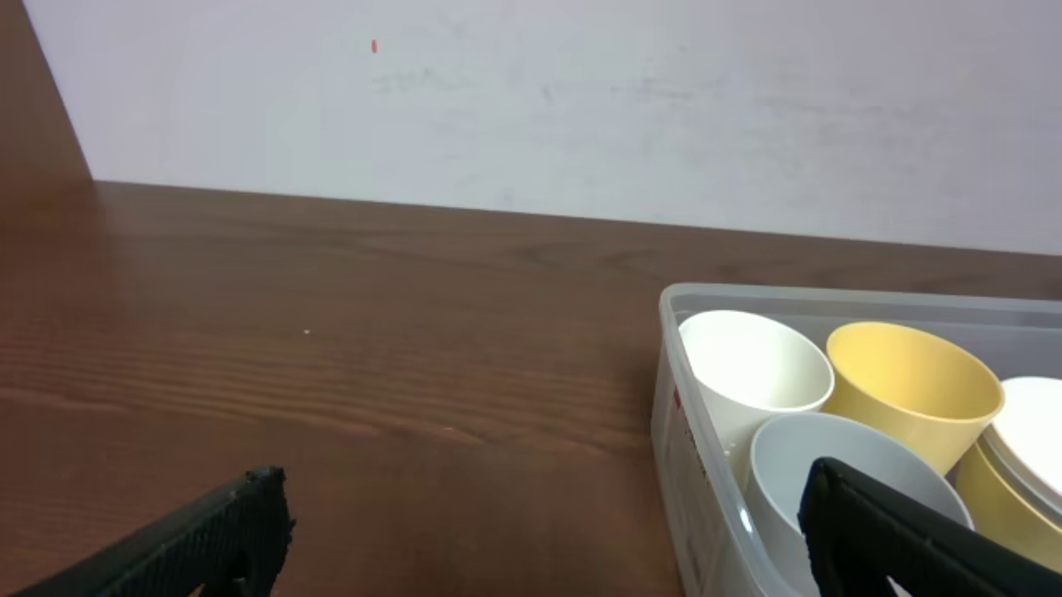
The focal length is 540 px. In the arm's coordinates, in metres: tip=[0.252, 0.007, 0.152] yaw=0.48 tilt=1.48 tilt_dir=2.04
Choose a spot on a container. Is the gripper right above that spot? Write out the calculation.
Container: pixel (1004, 329)
Spot straight below the gripper: below the picture
Gap right in the picture ~ 0.278 m
Gap up in the picture ~ 0.189 m
Picture right, in the arm's axes = (cos(yaw), sin(yaw)) = (cos(0.48), sin(0.48)) = (0.887, 0.462)
Picture up, in the arm's axes = (-sin(yaw), cos(yaw)) = (-0.462, 0.887)
Move = gap right * picture right + gap up * picture up = 0.278 * (0.887, 0.462) + 0.189 * (-0.462, 0.887) = (0.159, 0.296) m
New position = tip + move = (0.252, 0.007) + (0.159, 0.296) = (0.411, 0.303) m
Distance to move = sqrt(0.159**2 + 0.296**2) = 0.336 m
Lined up (within 0.02 m)? 0.336 >= 0.02, so no
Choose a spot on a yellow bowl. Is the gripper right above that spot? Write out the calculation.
Yellow bowl: pixel (916, 390)
Spot straight below the gripper: below the picture
Gap right in the picture ~ 0.213 m
Gap up in the picture ~ 0.155 m
Picture right, in the arm's axes = (cos(yaw), sin(yaw)) = (cos(0.48), sin(0.48)) = (0.887, 0.462)
Picture up, in the arm's axes = (-sin(yaw), cos(yaw)) = (-0.462, 0.887)
Move = gap right * picture right + gap up * picture up = 0.213 * (0.887, 0.462) + 0.155 * (-0.462, 0.887) = (0.117, 0.236) m
New position = tip + move = (0.252, 0.007) + (0.117, 0.236) = (0.369, 0.243) m
Distance to move = sqrt(0.117**2 + 0.236**2) = 0.263 m
Lined up (within 0.02 m)? 0.263 >= 0.02, so no
